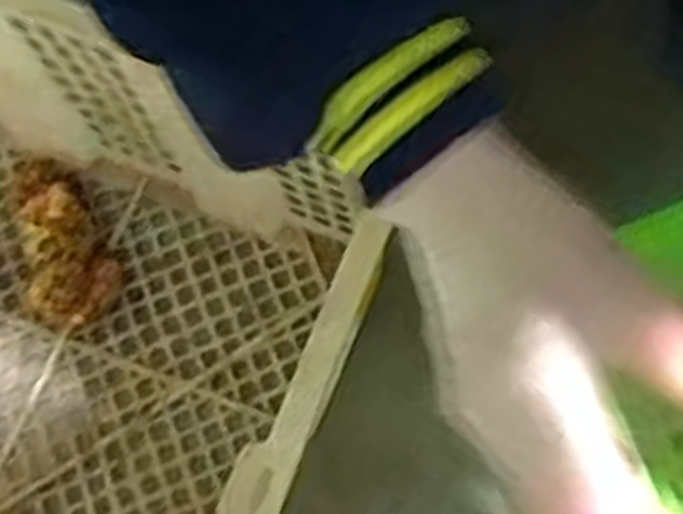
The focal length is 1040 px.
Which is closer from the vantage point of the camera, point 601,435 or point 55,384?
point 601,435

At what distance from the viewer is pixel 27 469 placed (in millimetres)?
599

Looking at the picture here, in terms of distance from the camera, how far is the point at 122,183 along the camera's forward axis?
2.064 ft

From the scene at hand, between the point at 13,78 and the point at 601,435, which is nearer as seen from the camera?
the point at 601,435

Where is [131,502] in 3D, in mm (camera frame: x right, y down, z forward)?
(-105, 126, 583)

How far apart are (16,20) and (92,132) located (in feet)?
0.38

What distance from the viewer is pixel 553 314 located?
12.13 inches

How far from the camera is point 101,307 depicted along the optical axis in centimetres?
60.7

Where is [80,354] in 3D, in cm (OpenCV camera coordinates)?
(-13.8, 5.1, 60.9)

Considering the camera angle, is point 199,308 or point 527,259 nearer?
point 527,259

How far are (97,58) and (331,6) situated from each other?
0.23 meters

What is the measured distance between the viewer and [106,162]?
0.63m

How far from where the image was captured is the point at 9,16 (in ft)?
1.62

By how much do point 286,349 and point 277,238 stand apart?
64 mm

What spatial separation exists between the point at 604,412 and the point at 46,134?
0.42 meters

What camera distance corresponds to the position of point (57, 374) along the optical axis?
61.0 cm

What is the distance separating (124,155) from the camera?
2.021ft

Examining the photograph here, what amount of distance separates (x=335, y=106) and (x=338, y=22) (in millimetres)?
26

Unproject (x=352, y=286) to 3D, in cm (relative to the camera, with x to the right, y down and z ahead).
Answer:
(0.6, 1.2, 43.8)

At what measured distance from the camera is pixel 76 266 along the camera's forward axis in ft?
1.93

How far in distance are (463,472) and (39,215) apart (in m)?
0.27
